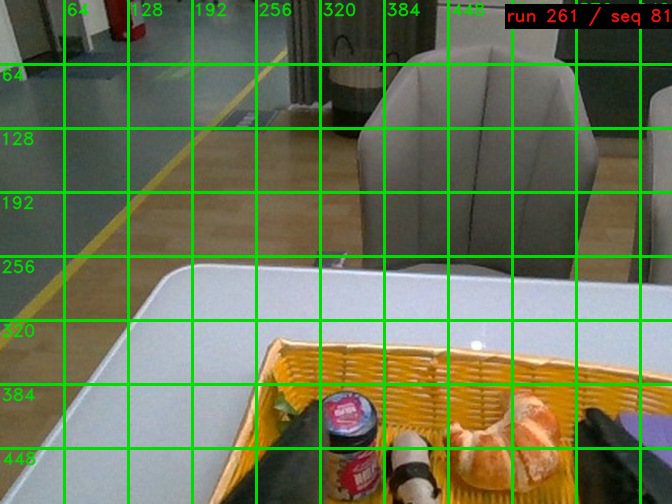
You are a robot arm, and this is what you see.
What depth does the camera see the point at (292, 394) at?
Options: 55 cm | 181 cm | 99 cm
55 cm

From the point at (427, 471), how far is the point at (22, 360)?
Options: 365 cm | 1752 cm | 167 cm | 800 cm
167 cm

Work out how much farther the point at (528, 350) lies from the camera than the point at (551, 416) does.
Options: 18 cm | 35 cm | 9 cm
18 cm

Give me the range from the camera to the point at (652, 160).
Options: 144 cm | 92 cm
92 cm

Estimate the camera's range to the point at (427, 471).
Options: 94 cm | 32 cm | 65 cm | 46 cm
46 cm

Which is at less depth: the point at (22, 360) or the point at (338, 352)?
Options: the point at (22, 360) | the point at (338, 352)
the point at (338, 352)

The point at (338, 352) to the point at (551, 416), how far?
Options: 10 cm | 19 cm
19 cm

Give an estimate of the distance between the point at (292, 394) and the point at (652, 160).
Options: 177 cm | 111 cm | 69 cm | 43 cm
69 cm

